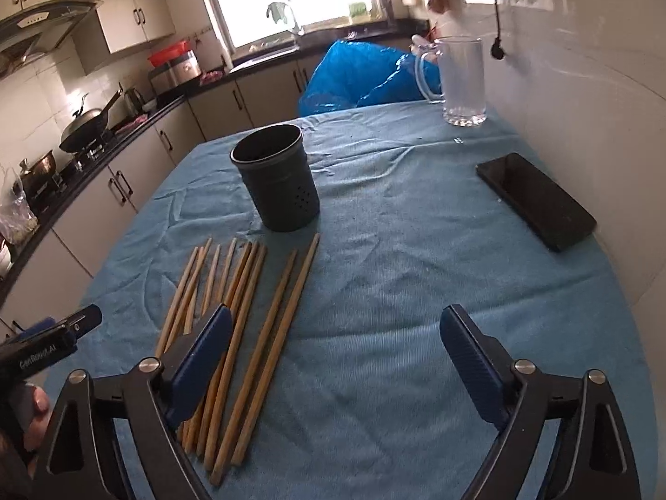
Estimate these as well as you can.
Query: If the image were mirrored left to right before planning, on which side, right or left, would the black phone appear?
(a) right
(b) left
Result: b
Query: Tapping the black phone on its left edge sends it which way, toward the centre or away from the centre of the image?
(a) away from the centre
(b) toward the centre
Result: a
